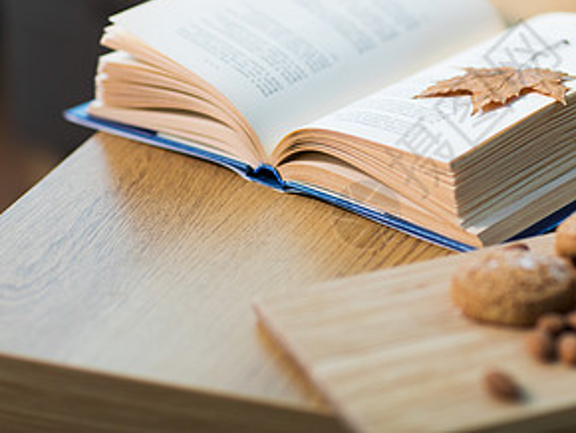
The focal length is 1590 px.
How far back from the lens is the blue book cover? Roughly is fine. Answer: 26 inches
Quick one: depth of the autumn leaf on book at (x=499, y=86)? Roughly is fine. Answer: 27 inches
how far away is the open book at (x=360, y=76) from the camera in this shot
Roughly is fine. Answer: 29 inches
